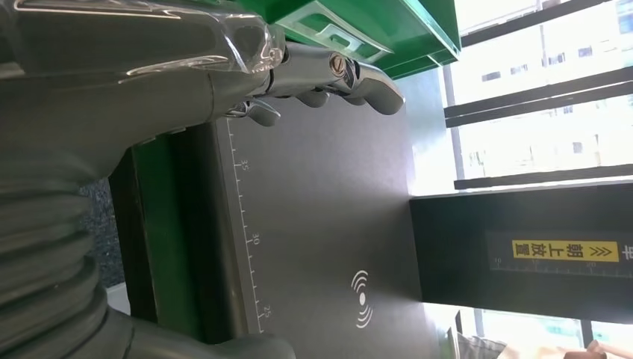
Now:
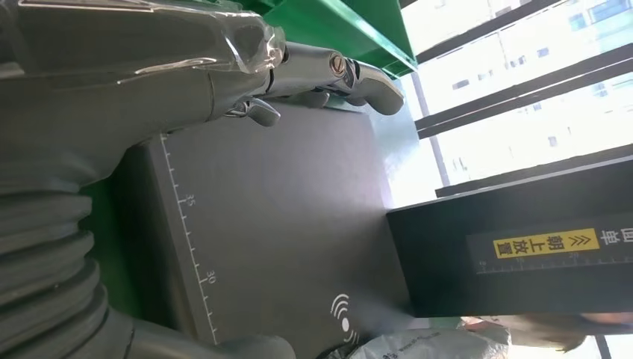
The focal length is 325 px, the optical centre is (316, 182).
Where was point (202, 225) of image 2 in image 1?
[253, 191]
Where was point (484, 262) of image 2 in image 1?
[499, 259]
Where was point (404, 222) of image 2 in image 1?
[426, 211]
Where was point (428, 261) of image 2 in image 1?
[444, 251]
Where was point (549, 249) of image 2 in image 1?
[567, 256]
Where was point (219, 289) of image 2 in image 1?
[261, 251]
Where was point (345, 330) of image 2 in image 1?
[362, 304]
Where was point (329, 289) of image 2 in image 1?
[352, 265]
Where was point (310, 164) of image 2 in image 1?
[348, 143]
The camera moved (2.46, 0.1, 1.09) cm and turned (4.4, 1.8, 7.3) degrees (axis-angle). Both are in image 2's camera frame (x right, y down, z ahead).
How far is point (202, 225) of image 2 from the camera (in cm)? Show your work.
In image 1: (253, 191)
Lens distortion: small
With the camera's turn undone = (253, 191) rotated by (-4.4, -1.8, -7.3) degrees = (245, 225)
Shift in x = 245 - 202 = 43 px
Pixels from centre = 245 - 316 = -71 px
Depth = (focal length * move right - pixels from centre * move ahead) / shift = (325 * 2.46 - (-71) * 1.09) / 43 = (799.5 - (-77.39)) / 43 = 876.89 / 43 = 20.4 cm
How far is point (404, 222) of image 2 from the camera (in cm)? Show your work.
In image 1: (426, 211)
Lens distortion: small
With the camera's turn undone = (426, 211) rotated by (-4.4, -1.8, -7.3) degrees = (420, 222)
Shift in x = 420 - 404 = 16 px
Pixels from centre = 420 - 316 = 104 px
Depth = (focal length * move right - pixels from centre * move ahead) / shift = (325 * 2.46 - 104 * 1.09) / 16 = (799.5 - 113.36) / 16 = 686.14 / 16 = 42.9 cm
